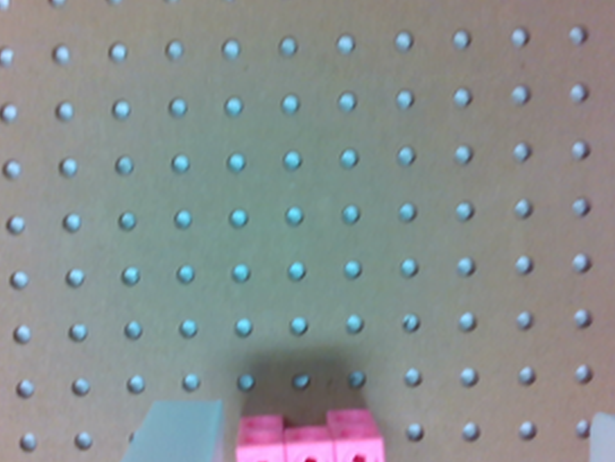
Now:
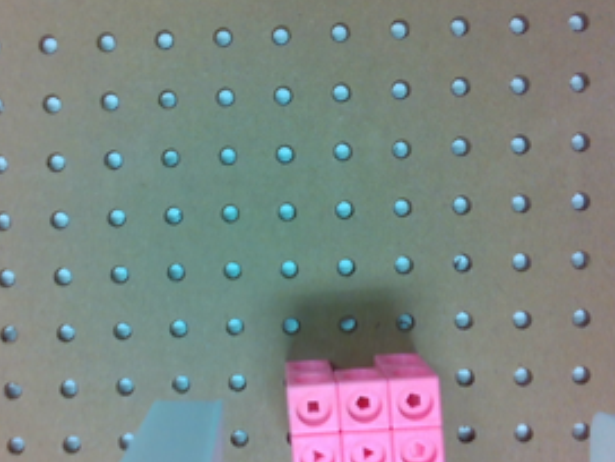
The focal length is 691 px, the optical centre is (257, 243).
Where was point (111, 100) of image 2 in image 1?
[72, 165]
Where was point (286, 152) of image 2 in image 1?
[239, 216]
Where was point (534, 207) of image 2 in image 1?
[479, 270]
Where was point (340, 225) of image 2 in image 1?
[292, 286]
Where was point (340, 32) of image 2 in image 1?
[290, 104]
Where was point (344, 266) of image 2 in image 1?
[297, 325]
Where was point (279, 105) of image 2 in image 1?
[232, 172]
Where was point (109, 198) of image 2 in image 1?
[68, 259]
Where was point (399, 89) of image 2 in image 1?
[347, 157]
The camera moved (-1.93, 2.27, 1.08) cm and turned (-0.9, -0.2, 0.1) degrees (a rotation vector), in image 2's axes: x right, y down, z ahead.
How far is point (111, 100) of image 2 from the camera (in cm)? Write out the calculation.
In image 1: (72, 165)
Lens distortion: small
With the camera's turn undone = (72, 165) rotated by (0.9, 0.2, -0.1) degrees = (74, 154)
Parallax in y = 154 - 100 = 54 px
Pixels from centre = 154 - 243 = -89 px
Depth = (focal length * move down - pixels from centre * move ahead) / parallax = (691 * 2.27 - (-89) * 1.08) / 54 = (1568.57 - (-96.12)) / 54 = 1664.69 / 54 = 30.8 cm
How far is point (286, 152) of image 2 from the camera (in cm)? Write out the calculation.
In image 1: (239, 216)
Lens distortion: small
With the camera's turn undone = (239, 216) rotated by (0.9, 0.2, -0.1) degrees = (241, 205)
Parallax in y = 205 - 152 = 53 px
Pixels from centre = 205 - 243 = -38 px
Depth = (focal length * move down - pixels from centre * move ahead) / parallax = (691 * 2.27 - (-38) * 1.08) / 53 = (1568.57 - (-41.04)) / 53 = 1609.61 / 53 = 30.4 cm
